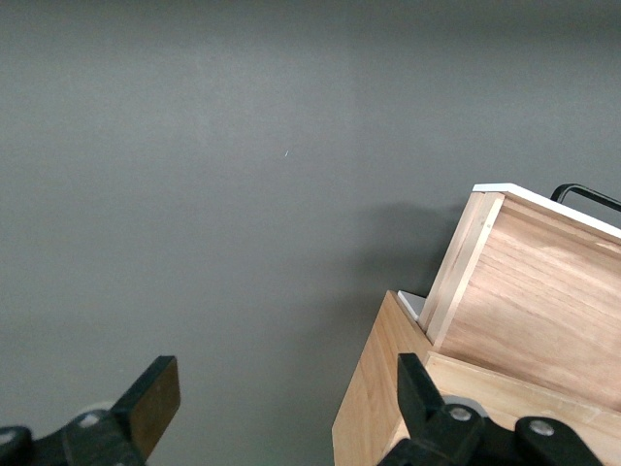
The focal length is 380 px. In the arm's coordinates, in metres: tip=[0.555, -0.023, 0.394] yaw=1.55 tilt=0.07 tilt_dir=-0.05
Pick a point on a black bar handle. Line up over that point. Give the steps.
Black bar handle: pixel (561, 191)
Where the gripper would land: (307, 237)
Gap right in the picture ≈ 0.288 m
Gap up in the picture ≈ 0.069 m
Picture right, in the arm's axes = (cos(yaw), sin(yaw)) = (cos(1.55), sin(1.55)) = (0.021, 1.000)
Picture up, in the arm's axes = (-sin(yaw), cos(yaw)) = (-1.000, 0.021)
Move = gap right × picture right + gap up × picture up = 0.288 × (0.021, 1.000) + 0.069 × (-1.000, 0.021) = (-0.063, 0.289) m
New position = tip + move = (0.555, -0.023) + (-0.063, 0.289) = (0.492, 0.266) m
Length of the move = √((-0.063)² + 0.289²) = 0.296 m
Already lined up (within 0.02 m)? 0.296 ≥ 0.02, so no
